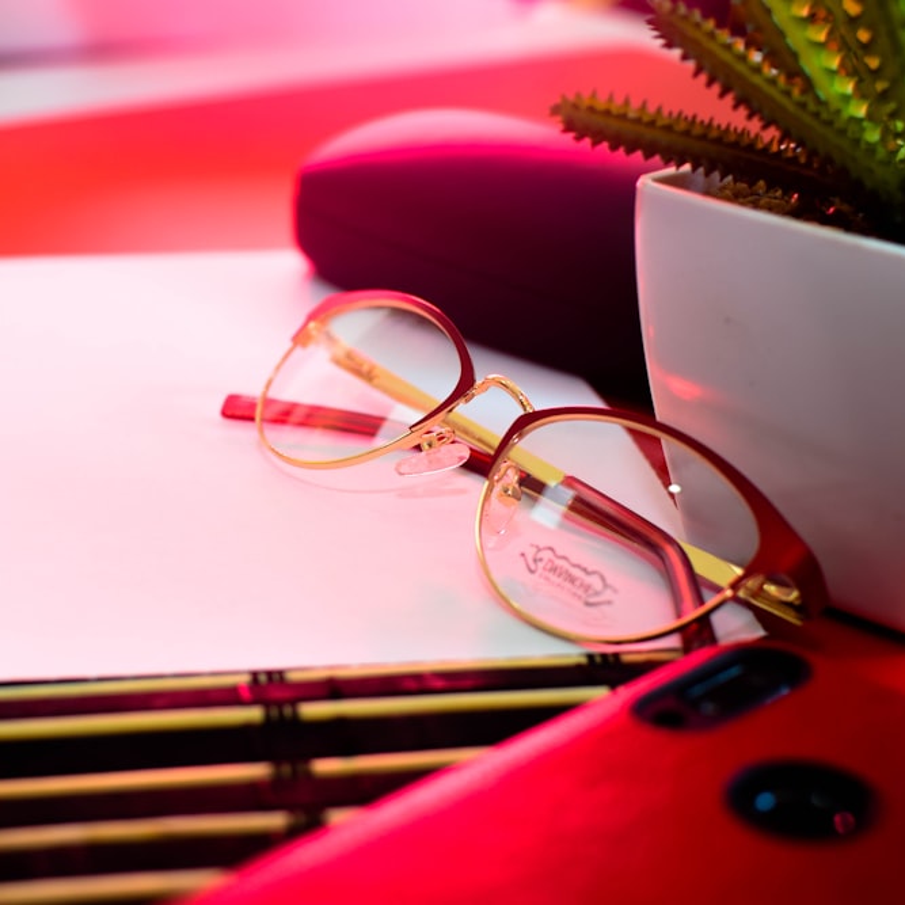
Q1. How far off is the red eyeglass case at pixel x=487, y=234 from whoever took this picture? Answer in a sentence.
A1. The photo places the red eyeglass case at pixel x=487, y=234 at a depth of 18 in.

Q2. How far off is pixel x=848, y=6 from whoever took this picture? Answer in a sentence.
A2. The photo places pixel x=848, y=6 at a depth of 14 in.

Q3. How far off is the eyeglass lens at pixel x=607, y=528 from whoever took this picture? Answer in a sentence.
A3. The photo places the eyeglass lens at pixel x=607, y=528 at a depth of 15 in.

Q4. How far off is the eyeglasses at pixel x=544, y=482 from whoever took this picture? Answer in a sentence.
A4. The photo places the eyeglasses at pixel x=544, y=482 at a depth of 15 in.

Q5. How far off is the gold eyeglass frame at pixel x=508, y=466 from whoever took this picture? Answer in a sentence.
A5. The photo places the gold eyeglass frame at pixel x=508, y=466 at a depth of 15 in.

